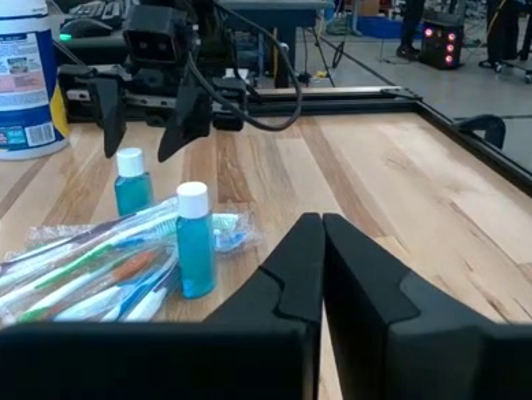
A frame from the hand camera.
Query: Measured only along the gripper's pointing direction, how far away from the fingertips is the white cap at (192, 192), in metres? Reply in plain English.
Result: Still 0.200 m.
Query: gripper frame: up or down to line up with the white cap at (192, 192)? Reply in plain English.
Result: It's down in the gripper's frame.
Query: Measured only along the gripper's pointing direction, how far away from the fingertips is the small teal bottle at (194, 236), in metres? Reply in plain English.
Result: Still 0.196 m.
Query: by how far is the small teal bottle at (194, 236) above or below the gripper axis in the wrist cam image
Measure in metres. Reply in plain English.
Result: Jog 0.118 m down.
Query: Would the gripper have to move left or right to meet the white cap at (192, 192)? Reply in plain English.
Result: From what I can see, left.
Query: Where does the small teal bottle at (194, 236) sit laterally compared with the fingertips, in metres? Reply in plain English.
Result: That's 0.075 m to the left.
